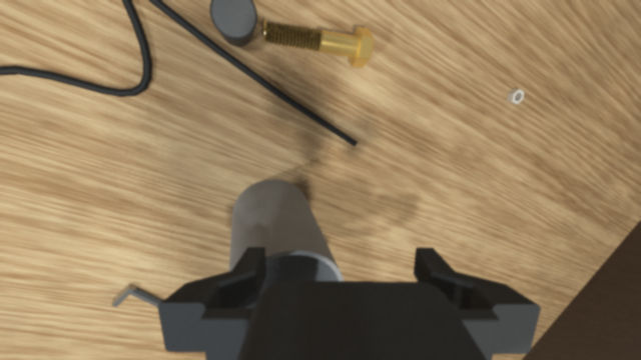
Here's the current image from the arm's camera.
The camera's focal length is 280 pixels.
forward distance from the jaw tips along the approach axis to the mug @ (281,233): 0.025 m.
horizontal and vertical fingertip correction for the mug @ (281,233): 0.035 m to the left; 0.004 m up.
axial distance tip to the spot at (2,72): 0.055 m.
the bolt @ (323,41) L-R distance from jaws: 0.009 m to the left.
distance camera to the bolt @ (323,41): 0.208 m.
TCP aim correction toward the cylinder @ (234,20): 0.055 m to the left; 0.124 m up.
finger alignment to the nut @ (518,96): 0.192 m to the right; 0.090 m up.
